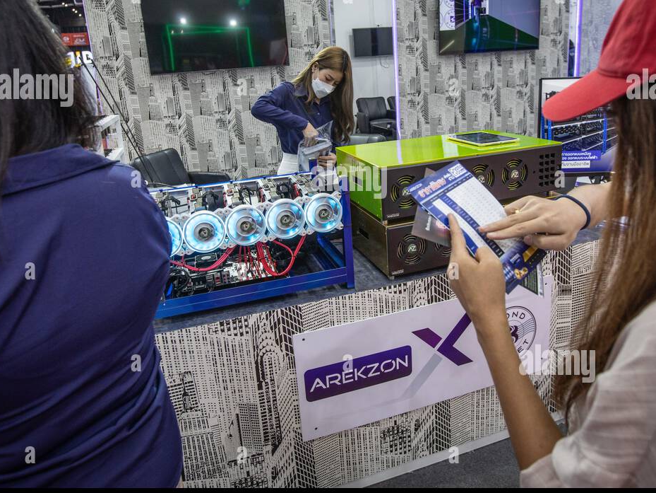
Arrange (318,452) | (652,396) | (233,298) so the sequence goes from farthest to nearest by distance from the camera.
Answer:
1. (318,452)
2. (233,298)
3. (652,396)

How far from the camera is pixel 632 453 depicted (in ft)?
1.70

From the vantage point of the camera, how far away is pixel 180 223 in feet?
4.43

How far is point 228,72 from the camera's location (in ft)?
15.5

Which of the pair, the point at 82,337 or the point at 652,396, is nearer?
the point at 652,396

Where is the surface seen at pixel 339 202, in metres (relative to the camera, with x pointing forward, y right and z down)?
(1.44, 0.04, -0.13)

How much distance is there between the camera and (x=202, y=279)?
4.82 ft

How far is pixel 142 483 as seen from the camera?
891 millimetres

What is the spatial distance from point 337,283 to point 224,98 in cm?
375

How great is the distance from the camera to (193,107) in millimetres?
4684

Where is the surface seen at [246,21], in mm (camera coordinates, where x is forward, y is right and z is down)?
(4559, -787, -2189)

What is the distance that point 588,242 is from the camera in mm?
1787

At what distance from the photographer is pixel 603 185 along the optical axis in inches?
53.1

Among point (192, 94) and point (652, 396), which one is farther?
point (192, 94)

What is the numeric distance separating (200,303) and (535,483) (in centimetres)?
104

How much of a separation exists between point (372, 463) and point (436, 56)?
454 centimetres

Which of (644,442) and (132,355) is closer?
(644,442)

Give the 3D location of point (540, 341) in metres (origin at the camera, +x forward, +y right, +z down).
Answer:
(1.83, 0.81, 0.36)

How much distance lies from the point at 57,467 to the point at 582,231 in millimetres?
1829

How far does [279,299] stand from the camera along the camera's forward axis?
5.00 feet

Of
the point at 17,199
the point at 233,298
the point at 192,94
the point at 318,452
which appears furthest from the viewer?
the point at 192,94

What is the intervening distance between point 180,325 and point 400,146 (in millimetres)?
951

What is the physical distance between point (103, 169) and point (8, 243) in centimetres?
17
